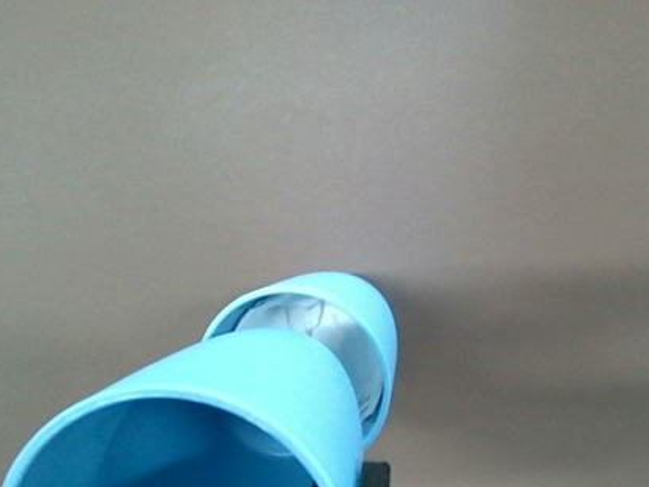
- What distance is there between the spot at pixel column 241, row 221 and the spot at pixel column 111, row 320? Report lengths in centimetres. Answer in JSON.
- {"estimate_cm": 10.2}
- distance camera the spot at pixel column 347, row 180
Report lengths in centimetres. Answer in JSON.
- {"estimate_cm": 33.3}
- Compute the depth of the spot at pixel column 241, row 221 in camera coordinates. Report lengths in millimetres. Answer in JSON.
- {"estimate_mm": 350}
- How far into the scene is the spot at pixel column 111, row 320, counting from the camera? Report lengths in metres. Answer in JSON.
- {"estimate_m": 0.375}
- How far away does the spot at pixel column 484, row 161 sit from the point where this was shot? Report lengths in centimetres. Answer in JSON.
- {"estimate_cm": 31.5}
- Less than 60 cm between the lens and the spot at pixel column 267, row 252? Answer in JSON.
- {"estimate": true}
